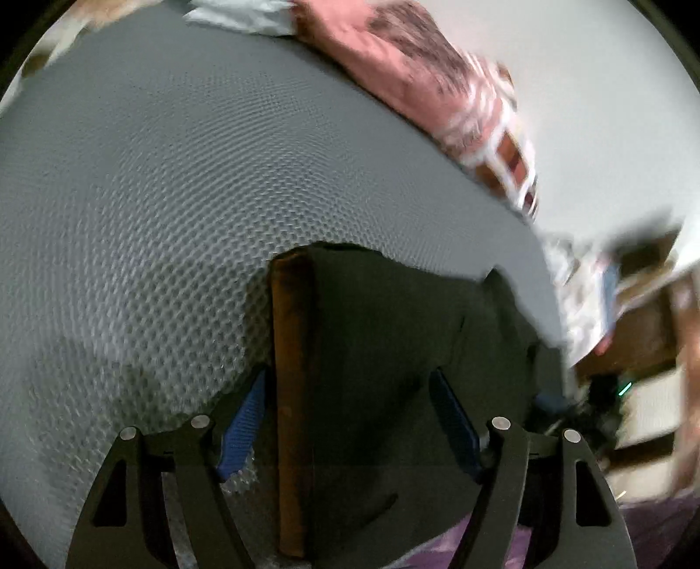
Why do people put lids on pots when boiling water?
A lid traps heat, so the water boils faster.

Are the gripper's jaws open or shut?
Open

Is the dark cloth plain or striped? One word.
Plain

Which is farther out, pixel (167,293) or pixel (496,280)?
pixel (496,280)

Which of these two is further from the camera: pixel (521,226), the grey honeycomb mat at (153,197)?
pixel (521,226)

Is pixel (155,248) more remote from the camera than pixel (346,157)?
nope

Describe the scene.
A gripper with black jaws and blue inner pads is over a dark cloth with a brown edge, which lies on a textured gray surface. A pinkish-red patterned fabric is bunched along the far edge by a pale wall. Blurry brown and white shapes are in the background on the right.

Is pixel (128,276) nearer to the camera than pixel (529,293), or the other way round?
pixel (128,276)

